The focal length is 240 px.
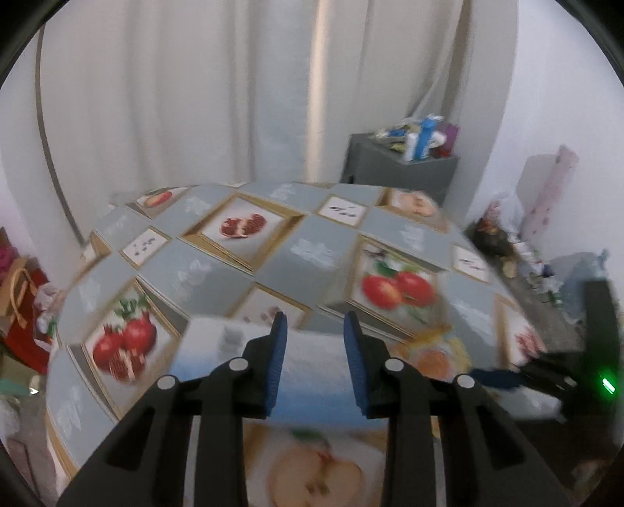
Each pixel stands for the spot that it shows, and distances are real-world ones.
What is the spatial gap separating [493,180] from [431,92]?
608mm

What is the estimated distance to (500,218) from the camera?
3.733 ft

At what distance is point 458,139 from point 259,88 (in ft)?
3.514

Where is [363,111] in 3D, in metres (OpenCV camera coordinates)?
(0.223, -0.651, 0.884)

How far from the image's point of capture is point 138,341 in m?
0.183

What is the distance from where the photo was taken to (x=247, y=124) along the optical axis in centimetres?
78.2

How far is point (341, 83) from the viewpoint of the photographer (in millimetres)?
717

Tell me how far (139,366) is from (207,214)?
9.43 inches

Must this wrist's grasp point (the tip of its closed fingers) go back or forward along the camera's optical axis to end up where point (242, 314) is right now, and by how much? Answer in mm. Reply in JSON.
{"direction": "forward", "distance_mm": 92}

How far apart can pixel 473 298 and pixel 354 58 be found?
2.926 ft

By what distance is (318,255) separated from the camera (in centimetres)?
28.8

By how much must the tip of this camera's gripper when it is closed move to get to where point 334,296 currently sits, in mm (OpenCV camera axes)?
(23, 1, 117)

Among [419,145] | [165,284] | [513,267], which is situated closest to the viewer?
[165,284]

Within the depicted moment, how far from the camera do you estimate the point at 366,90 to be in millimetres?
808

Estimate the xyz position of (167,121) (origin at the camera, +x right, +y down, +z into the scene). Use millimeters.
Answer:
(-498, -486, 616)

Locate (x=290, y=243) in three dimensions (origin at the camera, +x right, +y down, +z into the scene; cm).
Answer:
(-2.7, -2.3, 29.9)

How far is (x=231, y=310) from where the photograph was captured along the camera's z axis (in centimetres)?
22.5

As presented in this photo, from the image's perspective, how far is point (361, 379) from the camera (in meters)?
0.077

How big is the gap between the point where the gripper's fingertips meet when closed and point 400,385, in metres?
0.070

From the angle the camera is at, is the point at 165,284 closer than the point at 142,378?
No

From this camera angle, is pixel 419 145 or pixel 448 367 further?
pixel 419 145

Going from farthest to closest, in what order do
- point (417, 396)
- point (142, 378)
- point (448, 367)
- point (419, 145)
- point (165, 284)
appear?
point (419, 145) > point (165, 284) > point (448, 367) > point (142, 378) > point (417, 396)

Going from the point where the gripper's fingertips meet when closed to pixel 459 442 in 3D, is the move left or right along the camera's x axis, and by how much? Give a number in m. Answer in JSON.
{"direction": "right", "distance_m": 0.042}

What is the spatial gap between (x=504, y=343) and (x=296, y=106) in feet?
3.004

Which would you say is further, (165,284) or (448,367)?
(165,284)

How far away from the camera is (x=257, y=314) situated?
0.225 metres

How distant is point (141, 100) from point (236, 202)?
639mm
